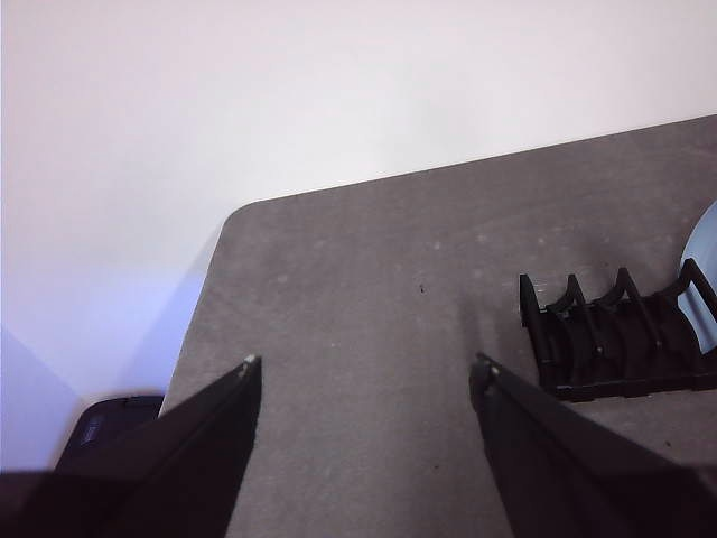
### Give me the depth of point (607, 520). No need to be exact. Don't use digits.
three inches

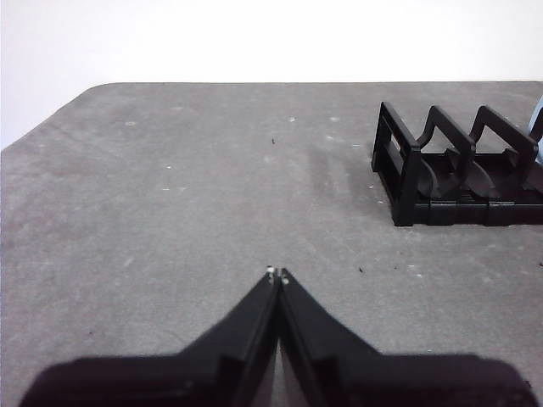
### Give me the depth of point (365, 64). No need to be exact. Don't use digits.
twenty-nine inches

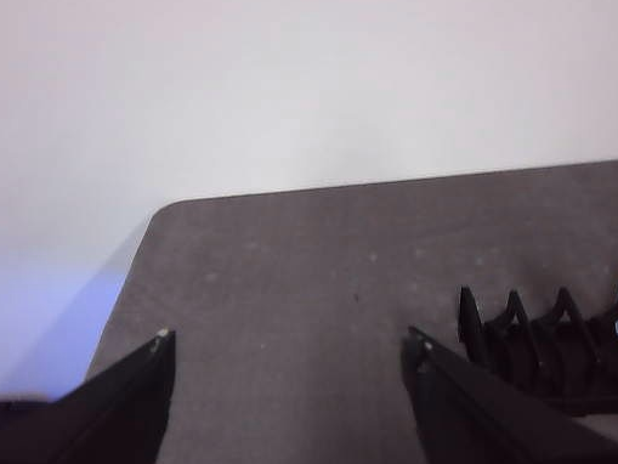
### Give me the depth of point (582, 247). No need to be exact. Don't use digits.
thirty inches

